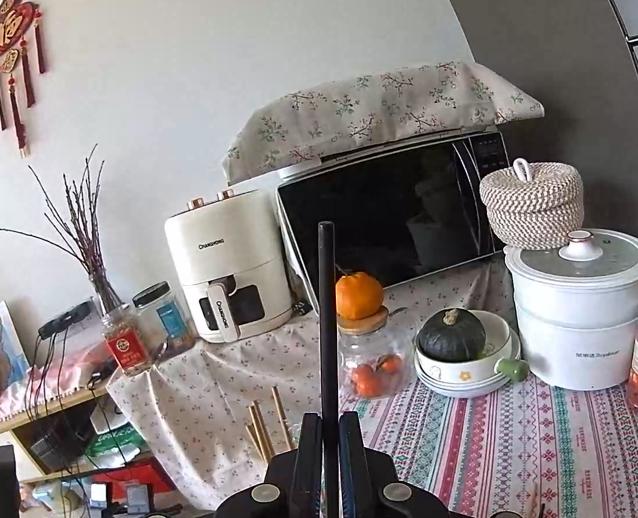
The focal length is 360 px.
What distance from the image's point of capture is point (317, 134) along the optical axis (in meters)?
0.567

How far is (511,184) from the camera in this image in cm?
46.0

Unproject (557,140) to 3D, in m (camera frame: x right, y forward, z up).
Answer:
(0.517, 0.643, 0.294)

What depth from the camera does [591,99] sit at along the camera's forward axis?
49.2 cm

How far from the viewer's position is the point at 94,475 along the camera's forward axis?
0.762 meters

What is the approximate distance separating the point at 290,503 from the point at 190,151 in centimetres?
94.0

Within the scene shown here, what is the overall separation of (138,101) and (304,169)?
1.988 feet

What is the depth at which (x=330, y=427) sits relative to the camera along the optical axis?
0.107 metres

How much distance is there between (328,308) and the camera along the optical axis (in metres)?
0.115

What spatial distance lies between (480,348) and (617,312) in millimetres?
209

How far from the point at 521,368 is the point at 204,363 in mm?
603

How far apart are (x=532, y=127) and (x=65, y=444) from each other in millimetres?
1457

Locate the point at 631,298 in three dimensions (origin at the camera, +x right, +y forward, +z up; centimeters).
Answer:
(37.3, 30.7, -2.3)

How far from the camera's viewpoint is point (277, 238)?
0.750 m

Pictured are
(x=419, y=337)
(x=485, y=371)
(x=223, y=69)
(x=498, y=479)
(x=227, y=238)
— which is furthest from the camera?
(x=223, y=69)

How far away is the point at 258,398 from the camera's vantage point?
730mm

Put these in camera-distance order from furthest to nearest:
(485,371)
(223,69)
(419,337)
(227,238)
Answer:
(223,69), (227,238), (419,337), (485,371)

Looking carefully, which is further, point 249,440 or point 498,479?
point 249,440

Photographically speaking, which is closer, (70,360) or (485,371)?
(485,371)

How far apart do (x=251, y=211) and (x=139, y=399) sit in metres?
0.492

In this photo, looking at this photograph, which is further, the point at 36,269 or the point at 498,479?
the point at 36,269

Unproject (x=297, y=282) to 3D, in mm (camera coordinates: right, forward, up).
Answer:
(-44, 745, -49)

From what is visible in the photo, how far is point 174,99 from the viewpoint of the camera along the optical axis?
84.6 cm
